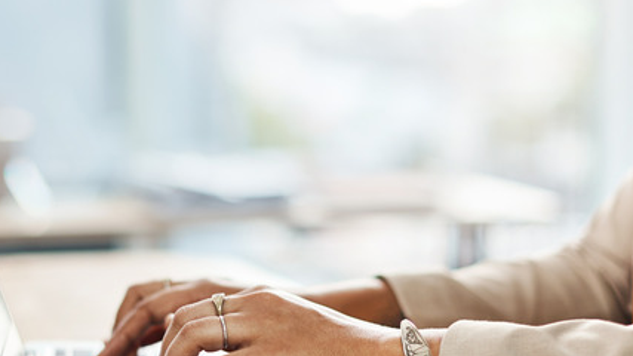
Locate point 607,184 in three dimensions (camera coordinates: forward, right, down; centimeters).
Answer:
(373, 96, 2)

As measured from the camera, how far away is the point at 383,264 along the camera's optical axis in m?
3.84

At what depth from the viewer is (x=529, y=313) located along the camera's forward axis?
126 centimetres

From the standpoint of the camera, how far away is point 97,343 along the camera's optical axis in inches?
48.1

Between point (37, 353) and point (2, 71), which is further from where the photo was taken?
point (2, 71)

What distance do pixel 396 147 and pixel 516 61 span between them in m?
0.52

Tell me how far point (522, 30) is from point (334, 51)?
0.66m

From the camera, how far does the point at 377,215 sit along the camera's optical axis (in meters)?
3.29

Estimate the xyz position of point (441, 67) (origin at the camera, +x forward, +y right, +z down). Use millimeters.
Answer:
(3999, 441, -392)

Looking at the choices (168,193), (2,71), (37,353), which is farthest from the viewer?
(2,71)

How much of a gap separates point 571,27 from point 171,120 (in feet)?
4.68

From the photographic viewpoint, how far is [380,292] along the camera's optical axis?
46.6 inches

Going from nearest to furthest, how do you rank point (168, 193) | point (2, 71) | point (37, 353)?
1. point (37, 353)
2. point (168, 193)
3. point (2, 71)

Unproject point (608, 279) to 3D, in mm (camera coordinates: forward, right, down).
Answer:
(1320, 341, 119)

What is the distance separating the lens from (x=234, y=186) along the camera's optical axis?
3157mm

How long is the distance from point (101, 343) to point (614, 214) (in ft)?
2.05

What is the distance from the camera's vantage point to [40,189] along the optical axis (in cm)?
351

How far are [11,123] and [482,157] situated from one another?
65.5 inches

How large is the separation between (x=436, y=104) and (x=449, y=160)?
208 millimetres

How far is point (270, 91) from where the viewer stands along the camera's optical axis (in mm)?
3922

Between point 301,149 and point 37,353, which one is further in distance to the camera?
point 301,149

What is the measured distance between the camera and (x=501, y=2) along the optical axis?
3.96 metres

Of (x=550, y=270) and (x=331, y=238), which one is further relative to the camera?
(x=331, y=238)
